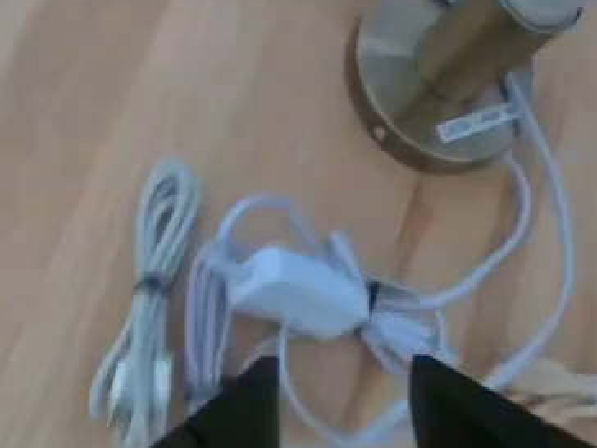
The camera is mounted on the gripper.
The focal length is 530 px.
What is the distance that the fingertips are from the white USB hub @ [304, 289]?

84 mm

